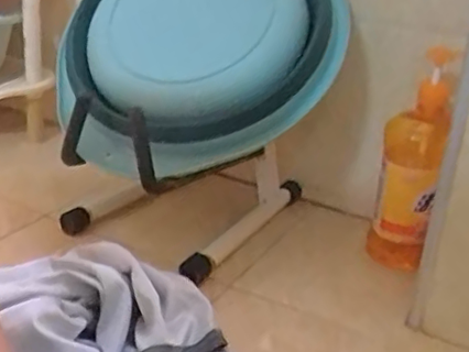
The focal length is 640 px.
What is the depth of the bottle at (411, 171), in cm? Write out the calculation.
Endpoints: (436, 45), (389, 267)
Actual size: about 28.3 cm
Size in pixels = sqrt((436 - 389)^2 + (267 - 45)^2) = 227 px
Distance from the camera = focal length * actual size / size in pixels = 640 * 28.3 / 227 = 79.8 cm
